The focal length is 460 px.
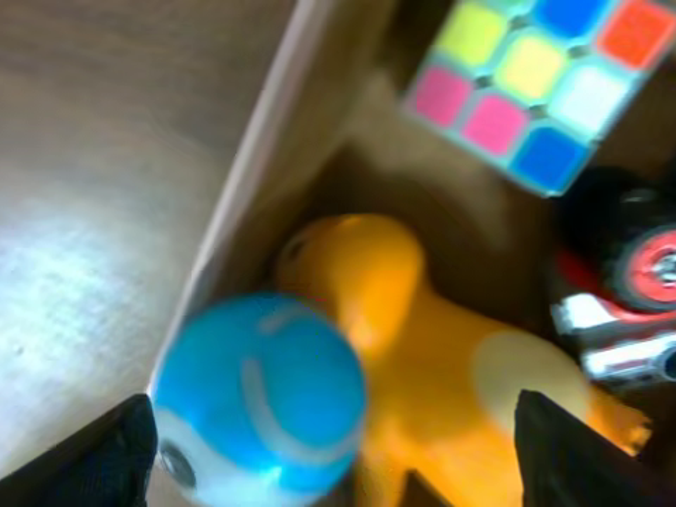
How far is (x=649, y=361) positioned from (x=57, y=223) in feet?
0.94

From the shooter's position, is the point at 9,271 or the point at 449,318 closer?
the point at 449,318

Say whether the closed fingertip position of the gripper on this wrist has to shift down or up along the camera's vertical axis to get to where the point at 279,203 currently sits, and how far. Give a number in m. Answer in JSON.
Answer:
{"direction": "up", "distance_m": 0.052}

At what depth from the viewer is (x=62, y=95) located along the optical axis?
9.28 inches

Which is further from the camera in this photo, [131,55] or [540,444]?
[131,55]

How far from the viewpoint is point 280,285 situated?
0.564ft

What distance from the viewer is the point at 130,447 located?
85mm

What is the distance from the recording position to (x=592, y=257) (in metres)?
0.15

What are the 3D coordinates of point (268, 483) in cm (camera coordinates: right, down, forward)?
(-1.8, 5.8, 11.4)

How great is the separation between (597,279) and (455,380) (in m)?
0.06

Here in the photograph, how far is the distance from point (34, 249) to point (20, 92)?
0.09 meters

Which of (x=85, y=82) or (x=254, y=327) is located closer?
(x=254, y=327)

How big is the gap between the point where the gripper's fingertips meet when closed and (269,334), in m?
0.04

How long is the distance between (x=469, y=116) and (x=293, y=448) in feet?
0.36

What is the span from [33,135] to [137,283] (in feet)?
0.33

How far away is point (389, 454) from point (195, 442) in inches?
2.57

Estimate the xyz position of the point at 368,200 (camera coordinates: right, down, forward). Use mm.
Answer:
(14, -24, 213)

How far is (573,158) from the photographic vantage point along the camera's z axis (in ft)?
0.45

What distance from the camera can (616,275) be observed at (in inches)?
5.44

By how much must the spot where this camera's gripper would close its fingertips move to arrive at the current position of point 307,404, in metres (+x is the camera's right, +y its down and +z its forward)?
(-0.005, 0.005, 0.024)

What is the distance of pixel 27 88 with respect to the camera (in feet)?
0.79

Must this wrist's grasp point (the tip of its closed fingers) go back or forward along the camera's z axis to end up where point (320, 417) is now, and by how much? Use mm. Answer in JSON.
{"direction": "forward", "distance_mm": 25}

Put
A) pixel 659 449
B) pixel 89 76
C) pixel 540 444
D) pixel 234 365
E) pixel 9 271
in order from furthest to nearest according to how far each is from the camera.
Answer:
pixel 9 271 > pixel 89 76 > pixel 659 449 > pixel 234 365 > pixel 540 444

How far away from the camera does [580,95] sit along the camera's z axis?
13.4cm

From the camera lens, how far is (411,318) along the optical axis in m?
0.16

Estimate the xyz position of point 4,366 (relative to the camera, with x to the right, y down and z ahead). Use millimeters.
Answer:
(-216, 74, 286)

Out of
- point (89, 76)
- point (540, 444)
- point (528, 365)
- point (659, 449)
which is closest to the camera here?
point (540, 444)
